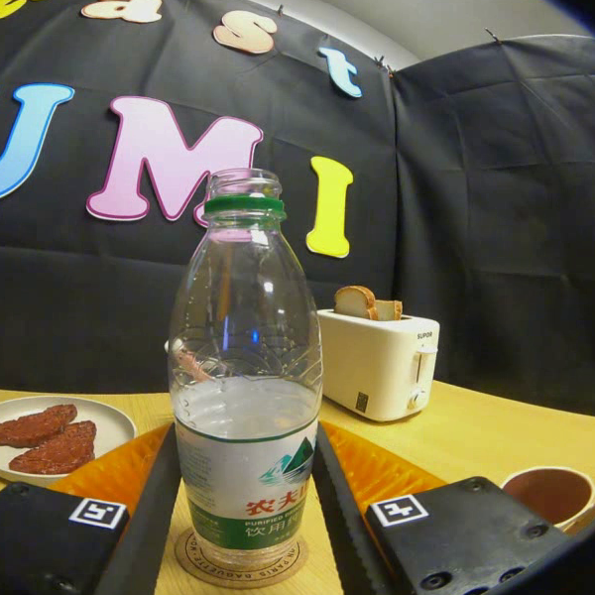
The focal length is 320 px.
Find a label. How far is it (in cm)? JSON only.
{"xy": [245, 475], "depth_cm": 9.8}
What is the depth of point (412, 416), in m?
0.424
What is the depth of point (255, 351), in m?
0.101
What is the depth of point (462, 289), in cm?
82.5
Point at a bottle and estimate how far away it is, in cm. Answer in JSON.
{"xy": [245, 338], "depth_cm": 10.1}
